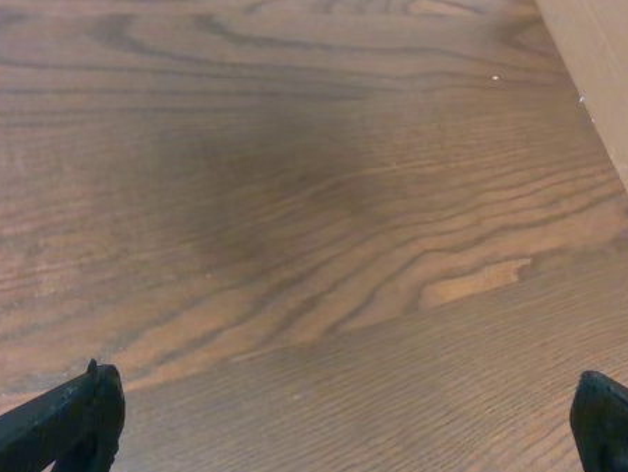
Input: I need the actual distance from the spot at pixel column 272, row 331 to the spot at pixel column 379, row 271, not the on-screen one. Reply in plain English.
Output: Estimated: 9.6 centimetres.
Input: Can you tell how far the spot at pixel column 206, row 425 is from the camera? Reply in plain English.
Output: Depth: 28.9 centimetres.
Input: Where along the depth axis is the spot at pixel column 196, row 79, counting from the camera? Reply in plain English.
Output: About 37.4 centimetres from the camera.
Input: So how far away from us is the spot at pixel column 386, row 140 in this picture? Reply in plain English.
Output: Around 40.0 centimetres.
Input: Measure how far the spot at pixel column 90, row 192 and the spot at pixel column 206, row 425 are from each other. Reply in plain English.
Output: Somewhere around 17.5 centimetres.
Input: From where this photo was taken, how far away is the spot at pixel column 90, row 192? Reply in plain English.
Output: Close to 32.2 centimetres.
